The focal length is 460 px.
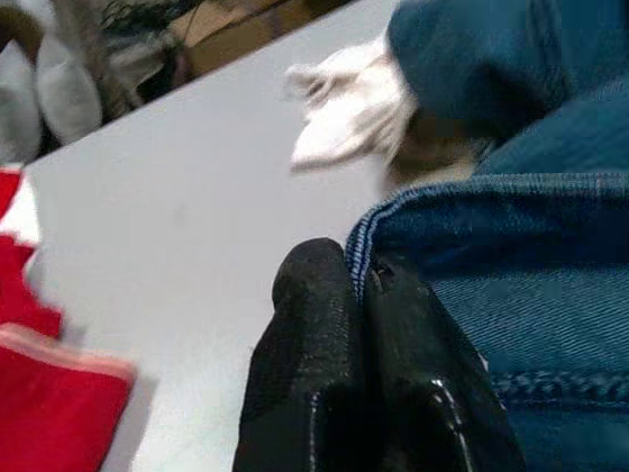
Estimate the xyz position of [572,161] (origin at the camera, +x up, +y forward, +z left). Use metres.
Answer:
(0.018, 0.111, -0.063)

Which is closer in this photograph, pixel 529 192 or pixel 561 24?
pixel 529 192

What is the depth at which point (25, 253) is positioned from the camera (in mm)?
308

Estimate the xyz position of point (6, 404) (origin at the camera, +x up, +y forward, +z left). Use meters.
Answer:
(-0.070, 0.191, 0.129)

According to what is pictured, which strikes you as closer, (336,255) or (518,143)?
(336,255)

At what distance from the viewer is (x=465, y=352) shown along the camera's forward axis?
63 millimetres

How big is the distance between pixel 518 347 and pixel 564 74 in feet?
0.400

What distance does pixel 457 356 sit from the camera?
0.062m

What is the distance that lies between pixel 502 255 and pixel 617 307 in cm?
2.7

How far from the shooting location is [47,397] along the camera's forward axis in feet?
0.643

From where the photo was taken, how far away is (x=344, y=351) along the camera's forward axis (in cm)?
6.2

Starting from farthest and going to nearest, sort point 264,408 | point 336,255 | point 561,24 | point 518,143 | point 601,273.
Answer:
point 561,24 > point 518,143 > point 601,273 > point 336,255 > point 264,408

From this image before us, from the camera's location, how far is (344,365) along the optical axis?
0.061 meters

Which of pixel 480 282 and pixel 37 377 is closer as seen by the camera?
pixel 480 282

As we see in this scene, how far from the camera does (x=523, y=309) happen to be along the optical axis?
0.105m

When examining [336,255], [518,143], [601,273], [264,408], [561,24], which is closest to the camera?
[264,408]

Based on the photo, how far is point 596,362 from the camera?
3.83 inches

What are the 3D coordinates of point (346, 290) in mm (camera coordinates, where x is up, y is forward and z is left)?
(-9, 73, -5)

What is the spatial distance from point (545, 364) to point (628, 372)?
16 mm

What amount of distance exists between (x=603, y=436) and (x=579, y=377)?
0.041 feet

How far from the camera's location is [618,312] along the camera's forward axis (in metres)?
0.102

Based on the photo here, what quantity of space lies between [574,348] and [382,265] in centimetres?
5.2

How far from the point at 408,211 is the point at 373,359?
1.47 inches
